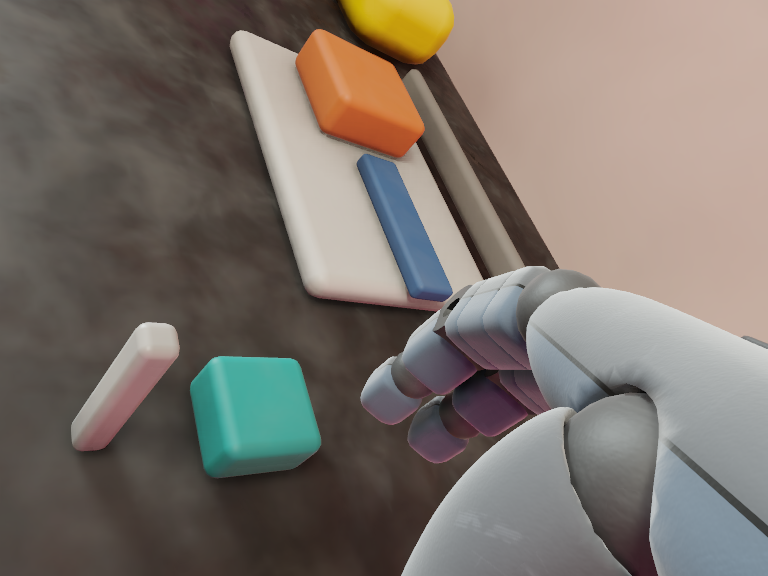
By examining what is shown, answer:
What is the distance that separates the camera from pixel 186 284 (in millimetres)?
320

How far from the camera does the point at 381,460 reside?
0.33 m

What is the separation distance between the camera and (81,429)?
22.7 centimetres

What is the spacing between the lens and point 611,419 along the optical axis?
69mm

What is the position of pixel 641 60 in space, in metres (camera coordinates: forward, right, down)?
(0.947, 0.412, -0.364)

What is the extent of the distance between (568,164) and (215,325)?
853 mm

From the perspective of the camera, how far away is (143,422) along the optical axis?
0.26m

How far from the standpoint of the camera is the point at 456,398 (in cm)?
16.6

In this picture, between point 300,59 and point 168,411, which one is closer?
point 168,411

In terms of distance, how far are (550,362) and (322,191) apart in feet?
1.10

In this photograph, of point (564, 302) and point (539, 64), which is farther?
point (539, 64)

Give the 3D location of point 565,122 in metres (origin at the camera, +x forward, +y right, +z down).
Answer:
(1.038, 0.319, -0.291)

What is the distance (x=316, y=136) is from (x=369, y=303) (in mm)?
143

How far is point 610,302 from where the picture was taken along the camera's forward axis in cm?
9.3

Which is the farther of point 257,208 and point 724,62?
point 724,62

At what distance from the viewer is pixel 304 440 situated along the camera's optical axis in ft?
0.89

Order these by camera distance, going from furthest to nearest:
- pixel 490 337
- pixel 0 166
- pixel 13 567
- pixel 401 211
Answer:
pixel 401 211 → pixel 0 166 → pixel 13 567 → pixel 490 337

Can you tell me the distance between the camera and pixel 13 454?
0.22 m

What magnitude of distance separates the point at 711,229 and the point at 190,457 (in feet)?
2.68

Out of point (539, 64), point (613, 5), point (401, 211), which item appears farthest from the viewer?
point (539, 64)

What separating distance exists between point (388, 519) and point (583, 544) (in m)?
0.27

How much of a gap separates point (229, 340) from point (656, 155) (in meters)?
0.81

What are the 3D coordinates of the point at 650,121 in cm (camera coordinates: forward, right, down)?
(92.5, 41.7, -26.1)
